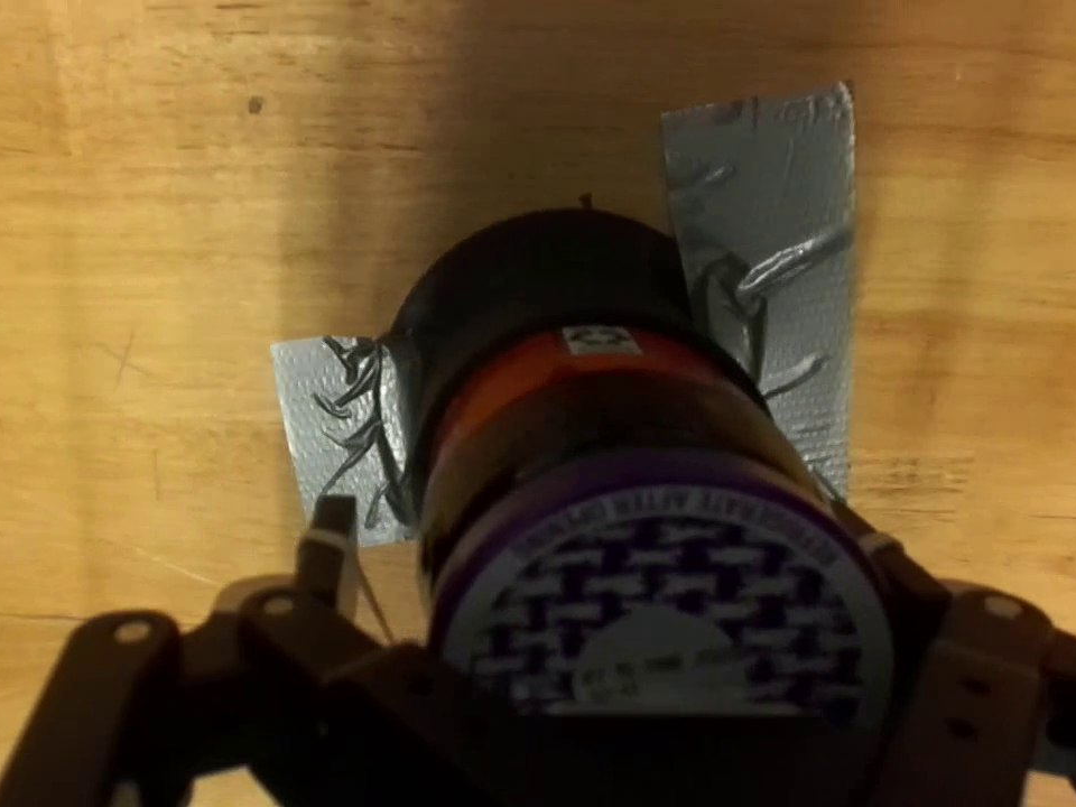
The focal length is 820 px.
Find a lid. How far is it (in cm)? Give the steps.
Pixel: (668, 584)
Edge pixels: (443, 577), (879, 593)
Apparent size = √((879 − 443)² + (593 − 577)²) = 436 px
Physical size ≈ 6.0 cm
Distance = focal length × physical size ÷ apparent size = 820 × 6.0 ÷ 436 = 11.3 cm
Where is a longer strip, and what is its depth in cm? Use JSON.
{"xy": [782, 191], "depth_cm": 21.9}
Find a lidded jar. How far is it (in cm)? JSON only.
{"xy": [631, 430], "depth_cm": 12.5}
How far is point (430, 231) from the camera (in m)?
0.23
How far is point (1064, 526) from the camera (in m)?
0.25
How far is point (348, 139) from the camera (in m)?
0.22
